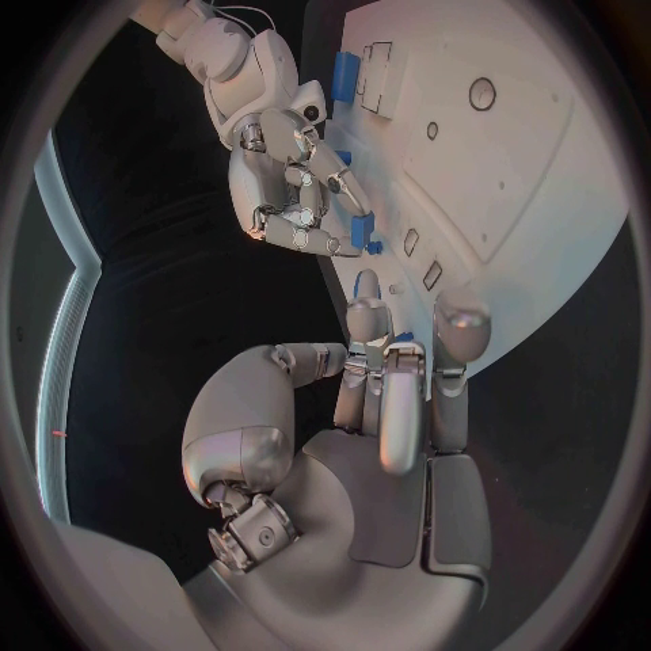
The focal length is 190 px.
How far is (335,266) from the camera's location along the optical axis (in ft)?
1.247

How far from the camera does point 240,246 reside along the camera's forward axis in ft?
2.990

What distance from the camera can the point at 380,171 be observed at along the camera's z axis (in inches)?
7.07

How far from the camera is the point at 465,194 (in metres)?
0.092

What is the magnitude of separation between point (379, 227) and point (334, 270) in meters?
0.208

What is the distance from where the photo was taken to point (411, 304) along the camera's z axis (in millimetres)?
181

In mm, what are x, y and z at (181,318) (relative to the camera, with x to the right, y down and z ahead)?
(-709, -32, 731)

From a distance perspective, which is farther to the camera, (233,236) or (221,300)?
(233,236)

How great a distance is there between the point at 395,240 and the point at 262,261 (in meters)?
0.846

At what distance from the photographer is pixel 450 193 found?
0.339 ft

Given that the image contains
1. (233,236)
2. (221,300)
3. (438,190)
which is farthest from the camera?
(233,236)

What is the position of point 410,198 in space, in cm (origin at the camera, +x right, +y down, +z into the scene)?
(7.6, -9.4, 14.5)

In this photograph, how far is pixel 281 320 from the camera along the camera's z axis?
0.796 metres

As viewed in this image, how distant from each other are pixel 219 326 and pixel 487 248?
88.4 cm

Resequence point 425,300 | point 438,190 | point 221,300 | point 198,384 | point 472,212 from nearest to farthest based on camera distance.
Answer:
point 472,212
point 438,190
point 425,300
point 198,384
point 221,300

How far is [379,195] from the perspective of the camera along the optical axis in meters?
0.193

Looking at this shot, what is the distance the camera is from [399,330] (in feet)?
0.686

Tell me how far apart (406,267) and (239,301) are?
31.38 inches

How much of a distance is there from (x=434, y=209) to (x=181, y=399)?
909 millimetres

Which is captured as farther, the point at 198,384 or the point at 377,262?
the point at 198,384

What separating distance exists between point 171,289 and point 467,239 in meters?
1.152

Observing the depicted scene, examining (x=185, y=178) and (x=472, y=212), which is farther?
(x=185, y=178)

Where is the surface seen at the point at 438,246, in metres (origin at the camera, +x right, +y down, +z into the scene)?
(0.090, -0.052, 0.128)
